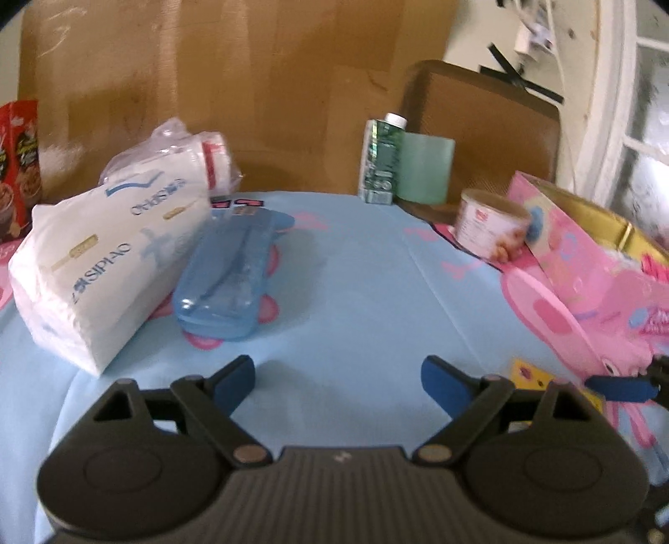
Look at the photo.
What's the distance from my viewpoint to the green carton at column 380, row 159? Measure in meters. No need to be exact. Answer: roughly 0.40 m
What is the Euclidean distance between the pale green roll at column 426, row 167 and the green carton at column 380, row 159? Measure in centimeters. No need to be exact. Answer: roughly 7 cm
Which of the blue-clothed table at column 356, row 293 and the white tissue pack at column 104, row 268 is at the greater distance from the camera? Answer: the blue-clothed table
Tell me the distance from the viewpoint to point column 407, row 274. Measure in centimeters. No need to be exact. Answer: roughly 26 cm
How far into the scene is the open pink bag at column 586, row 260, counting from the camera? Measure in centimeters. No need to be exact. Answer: roughly 22 cm
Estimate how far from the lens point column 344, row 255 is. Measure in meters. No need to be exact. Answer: roughly 0.27 m
